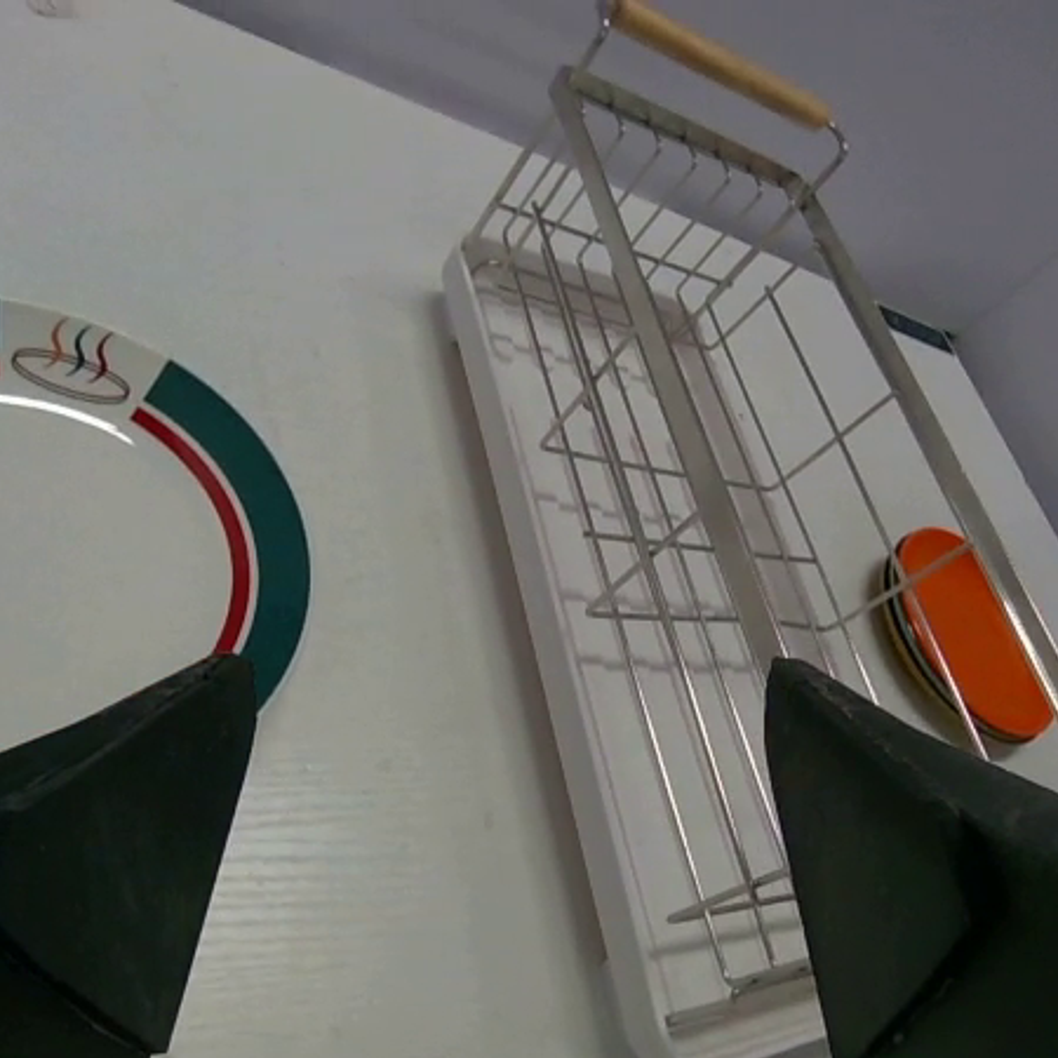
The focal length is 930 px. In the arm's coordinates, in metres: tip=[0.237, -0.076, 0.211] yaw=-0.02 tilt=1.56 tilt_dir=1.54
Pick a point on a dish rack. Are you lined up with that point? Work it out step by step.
Dish rack: pixel (720, 551)
Going straight down, the gripper lands at: (173, 969)
Error right in the picture ≈ 0.120 m
Error up in the picture ≈ 0.124 m
Picture right, in the arm's axes = (cos(yaw), sin(yaw)) = (cos(-0.02), sin(-0.02)) = (1.000, -0.020)
Picture up, in the arm's axes = (-sin(yaw), cos(yaw)) = (0.020, 1.000)
Move = error right · picture right + error up · picture up = 0.120 · (1.000, -0.020) + 0.124 · (0.020, 1.000) = (0.122, 0.122) m
New position = tip + move = (0.237, -0.076) + (0.122, 0.122) = (0.359, 0.046) m
Distance to move = √(0.122² + 0.122²) = 0.173 m
Lined up (within 0.02 m)? 0.173 ≥ 0.02, so no
